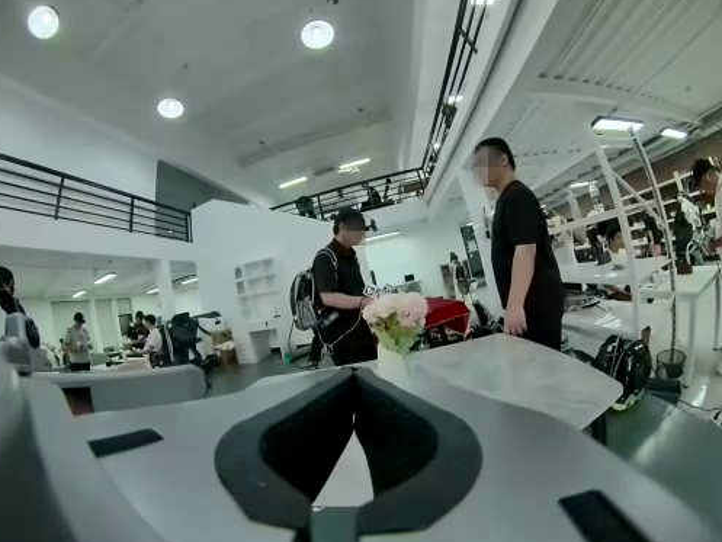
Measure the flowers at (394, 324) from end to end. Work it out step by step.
Real size: about 12.9 cm
Opposite edges: (368, 324), (423, 324)
Size in the image = 423 - 368 = 55 px
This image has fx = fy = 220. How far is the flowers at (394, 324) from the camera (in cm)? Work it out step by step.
Depth = focal length * real size / size in the image = 220 * 12.9 / 55 = 51.6 cm
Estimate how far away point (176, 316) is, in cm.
251.2
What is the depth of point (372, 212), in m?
5.440
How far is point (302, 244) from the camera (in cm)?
415.0
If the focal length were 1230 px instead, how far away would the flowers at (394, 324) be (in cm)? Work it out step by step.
Depth = focal length * real size / size in the image = 1230 * 12.9 / 55 = 288.5 cm
